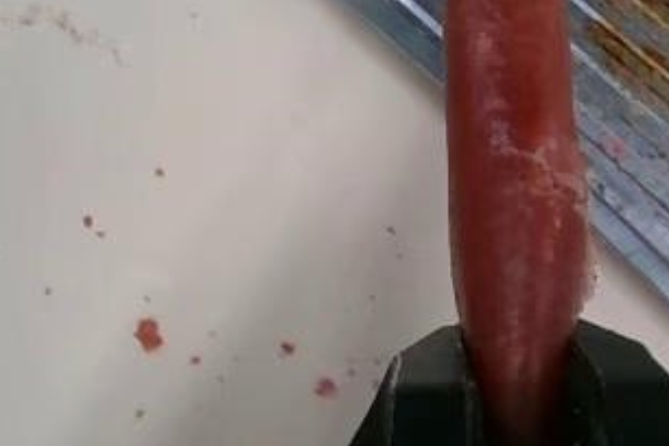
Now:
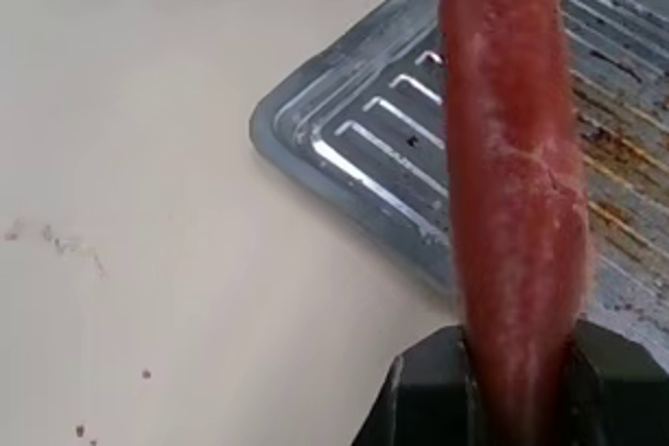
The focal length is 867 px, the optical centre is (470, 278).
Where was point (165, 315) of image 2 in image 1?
[181, 116]
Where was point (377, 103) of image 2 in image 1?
out of view
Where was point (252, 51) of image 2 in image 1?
out of view
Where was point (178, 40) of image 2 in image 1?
out of view
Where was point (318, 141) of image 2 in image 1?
out of view
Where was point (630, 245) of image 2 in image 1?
out of view
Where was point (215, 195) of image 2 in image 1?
out of view
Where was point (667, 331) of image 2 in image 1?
out of view
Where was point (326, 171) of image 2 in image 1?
out of view
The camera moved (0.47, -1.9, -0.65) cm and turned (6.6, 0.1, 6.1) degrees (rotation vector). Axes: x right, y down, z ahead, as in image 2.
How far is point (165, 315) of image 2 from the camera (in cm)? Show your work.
Same point in image 1: (181, 116)
Lens distortion: small
With the camera's turn undone = (181, 116) rotated by (-6.6, -0.1, -6.1) degrees = (173, 249)
Disparity in y = 249 - 315 = -66 px
Pixels from centre = 249 - 278 = -29 px
Depth = (focal length × move down - pixels from centre × move ahead) / disparity = (867 × (-1.9) - (-29) × (-0.65)) / (-66) = (-1647.3 - 18.85) / (-66) = -1666.15 / (-66) = 25.2 cm
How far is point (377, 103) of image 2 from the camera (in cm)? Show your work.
Same point in image 1: out of view, so can't triangulate
Depth ≈ 26.8 cm
